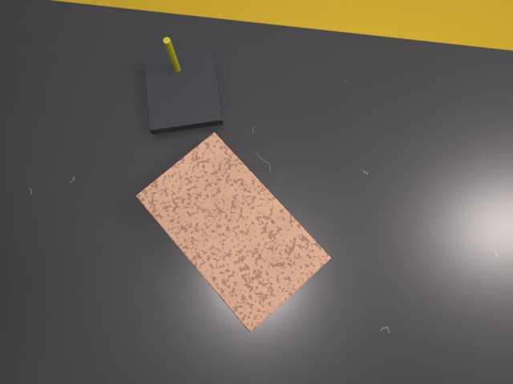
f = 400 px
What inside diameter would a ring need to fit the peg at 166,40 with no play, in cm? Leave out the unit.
0.5
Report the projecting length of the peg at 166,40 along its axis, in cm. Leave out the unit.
4.0
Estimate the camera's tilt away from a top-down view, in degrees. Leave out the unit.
15
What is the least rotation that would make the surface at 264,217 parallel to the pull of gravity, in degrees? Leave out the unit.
90
